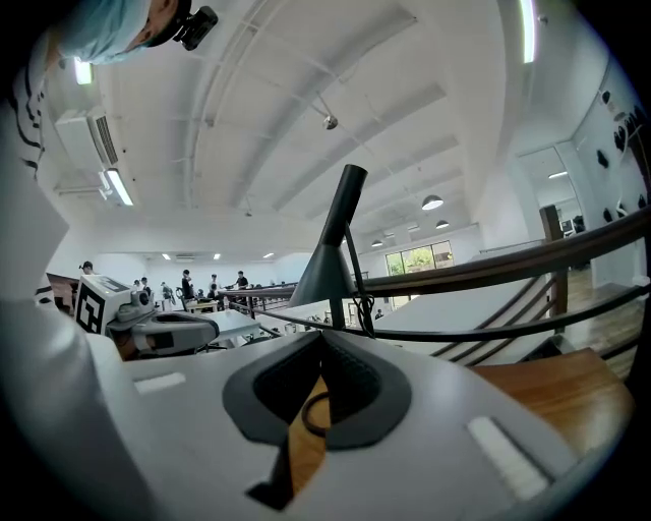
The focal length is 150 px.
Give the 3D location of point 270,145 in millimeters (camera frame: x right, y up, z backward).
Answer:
(-1083, 2300, -2725)

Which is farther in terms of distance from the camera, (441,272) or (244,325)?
(244,325)

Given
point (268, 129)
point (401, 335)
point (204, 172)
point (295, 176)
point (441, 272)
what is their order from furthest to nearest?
point (295, 176) → point (204, 172) → point (268, 129) → point (401, 335) → point (441, 272)

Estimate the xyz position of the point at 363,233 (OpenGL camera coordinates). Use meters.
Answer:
(2.001, 1.057, -7.256)

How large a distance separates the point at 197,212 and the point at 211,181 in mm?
1599

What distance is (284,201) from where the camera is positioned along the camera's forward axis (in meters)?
5.26

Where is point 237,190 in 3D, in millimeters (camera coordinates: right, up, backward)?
(-2532, 1936, -4094)

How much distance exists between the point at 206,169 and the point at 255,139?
4.781 ft

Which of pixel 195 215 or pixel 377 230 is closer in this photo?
pixel 195 215

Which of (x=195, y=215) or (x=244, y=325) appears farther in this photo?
(x=195, y=215)

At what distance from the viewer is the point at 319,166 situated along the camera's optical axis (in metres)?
3.86

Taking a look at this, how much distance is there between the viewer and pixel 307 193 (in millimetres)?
5084

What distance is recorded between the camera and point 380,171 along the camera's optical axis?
13.872ft

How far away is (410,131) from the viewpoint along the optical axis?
2.67 meters

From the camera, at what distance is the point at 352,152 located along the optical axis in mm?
3256

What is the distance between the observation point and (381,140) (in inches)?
118.33

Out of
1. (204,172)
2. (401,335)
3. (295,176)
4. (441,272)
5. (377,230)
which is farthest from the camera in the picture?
(377,230)

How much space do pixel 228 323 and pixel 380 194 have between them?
5.97 m

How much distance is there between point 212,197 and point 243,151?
86.68 inches

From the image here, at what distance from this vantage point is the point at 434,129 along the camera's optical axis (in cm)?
251.1

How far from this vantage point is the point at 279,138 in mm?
2523

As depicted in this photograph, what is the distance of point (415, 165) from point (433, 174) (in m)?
1.12

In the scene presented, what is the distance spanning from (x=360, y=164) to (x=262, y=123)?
8.882 ft
